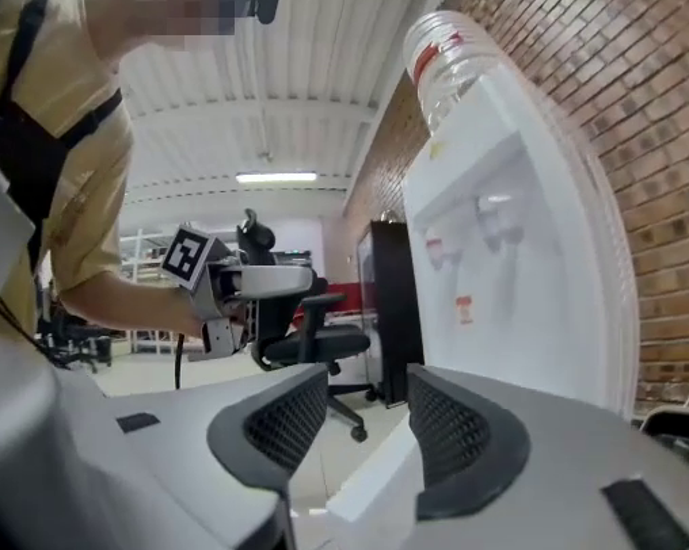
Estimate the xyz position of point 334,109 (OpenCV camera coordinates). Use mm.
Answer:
(-174, -1954, 1994)

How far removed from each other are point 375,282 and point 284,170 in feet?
9.998

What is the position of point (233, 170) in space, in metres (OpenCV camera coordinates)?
(-1.898, -1.715, 3.020)

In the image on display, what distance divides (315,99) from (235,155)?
1533mm

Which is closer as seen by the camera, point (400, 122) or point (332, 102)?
point (400, 122)

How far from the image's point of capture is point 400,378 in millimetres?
1026

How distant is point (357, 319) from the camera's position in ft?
4.833

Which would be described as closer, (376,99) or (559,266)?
(559,266)

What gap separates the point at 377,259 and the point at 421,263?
2.512 ft

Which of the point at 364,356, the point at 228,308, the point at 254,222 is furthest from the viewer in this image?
the point at 364,356

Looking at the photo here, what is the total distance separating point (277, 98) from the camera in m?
1.870

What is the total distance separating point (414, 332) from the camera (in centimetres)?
108.7

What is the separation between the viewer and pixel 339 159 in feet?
10.079

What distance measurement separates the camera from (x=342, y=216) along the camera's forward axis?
4134 mm

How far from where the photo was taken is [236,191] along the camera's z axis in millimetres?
3545

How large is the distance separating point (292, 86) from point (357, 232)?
6.972ft

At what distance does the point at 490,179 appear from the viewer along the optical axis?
0.188 m

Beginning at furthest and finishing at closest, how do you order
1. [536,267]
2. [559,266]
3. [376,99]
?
1. [376,99]
2. [536,267]
3. [559,266]

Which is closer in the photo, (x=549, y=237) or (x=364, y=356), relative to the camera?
(x=549, y=237)

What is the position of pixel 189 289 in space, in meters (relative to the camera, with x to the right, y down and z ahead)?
(-0.170, 0.018, 0.201)

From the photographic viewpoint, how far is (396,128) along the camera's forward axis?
1.527 m

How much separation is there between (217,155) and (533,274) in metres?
3.732

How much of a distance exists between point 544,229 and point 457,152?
0.157 metres
